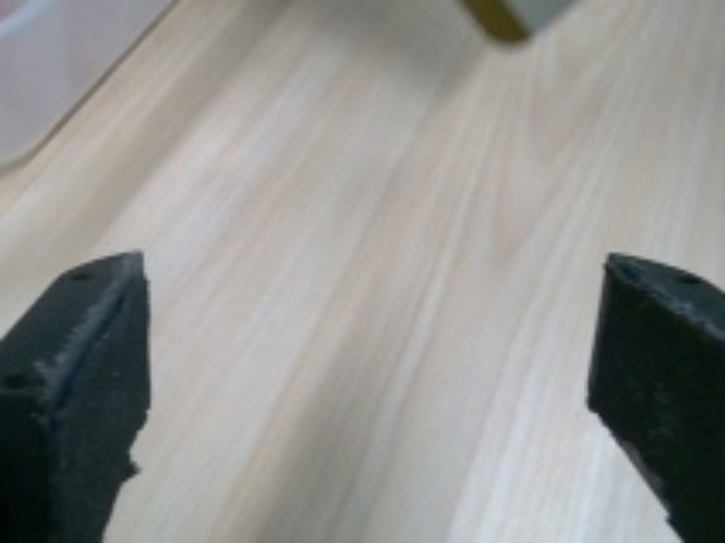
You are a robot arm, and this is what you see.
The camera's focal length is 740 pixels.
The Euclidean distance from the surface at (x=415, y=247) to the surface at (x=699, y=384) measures 12.3 centimeters.
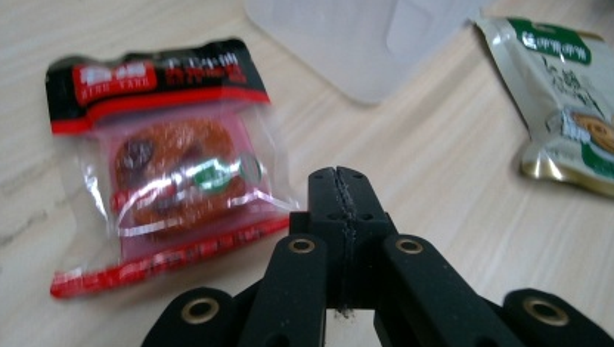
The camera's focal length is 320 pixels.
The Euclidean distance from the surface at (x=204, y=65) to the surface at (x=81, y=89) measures 6.6 centimeters.
